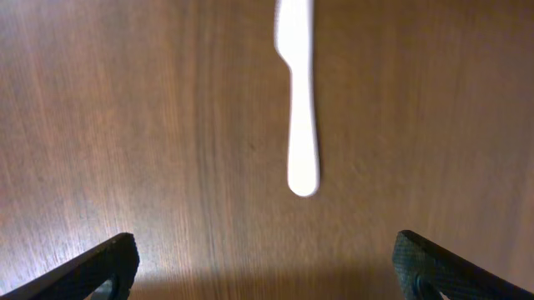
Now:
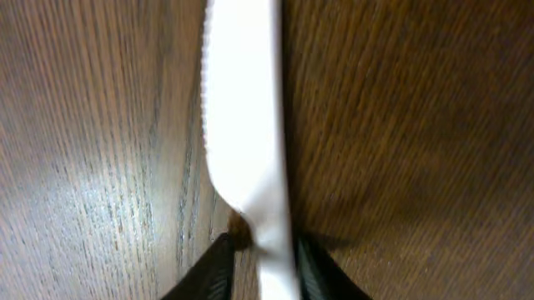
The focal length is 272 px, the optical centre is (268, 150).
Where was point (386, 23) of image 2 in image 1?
out of view
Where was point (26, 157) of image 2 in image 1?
[118, 78]
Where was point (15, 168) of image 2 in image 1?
[112, 86]
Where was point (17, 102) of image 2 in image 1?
[118, 49]
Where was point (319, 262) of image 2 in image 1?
on the gripper
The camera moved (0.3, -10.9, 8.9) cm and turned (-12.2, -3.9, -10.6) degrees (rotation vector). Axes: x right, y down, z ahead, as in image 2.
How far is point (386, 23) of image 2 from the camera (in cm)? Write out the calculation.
In image 1: out of view, so can't triangulate
Estimated depth ≈ 6.5 cm
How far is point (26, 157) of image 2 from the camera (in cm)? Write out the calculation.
In image 1: (118, 78)
Lens distortion: small
With the camera's turn undone = (118, 78) rotated by (12.2, 3.9, 10.6) degrees = (151, -12)
Shift in y = -12 − 157 = -169 px
Pixels from centre = -12 − 150 = -162 px
Depth = (focal length × move down − pixels from centre × move ahead) / shift = (272 × (-10.9) − (-162) × 8.9) / (-169) = (-2964.8 − (-1441.8)) / (-169) = -1523 / (-169) = 9.0 cm
